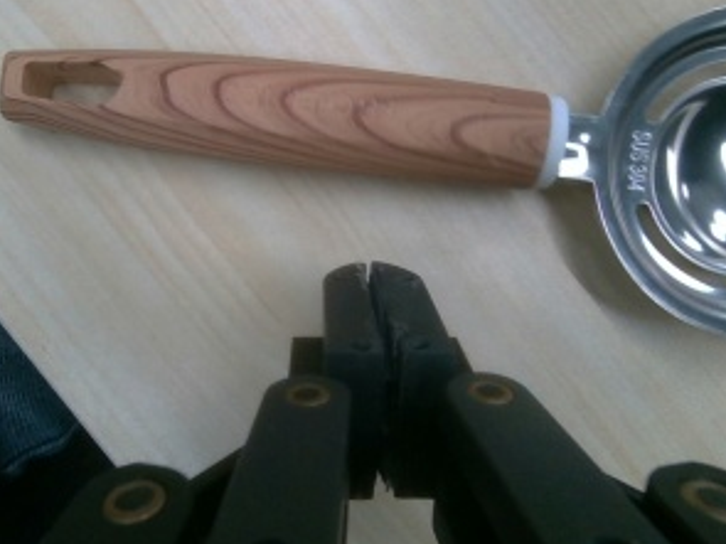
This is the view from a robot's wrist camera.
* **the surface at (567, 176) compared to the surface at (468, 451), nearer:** surface at (468, 451)
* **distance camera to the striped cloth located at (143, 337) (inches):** not in view
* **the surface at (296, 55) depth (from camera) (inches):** 5.1
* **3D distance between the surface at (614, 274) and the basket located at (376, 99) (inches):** not visible
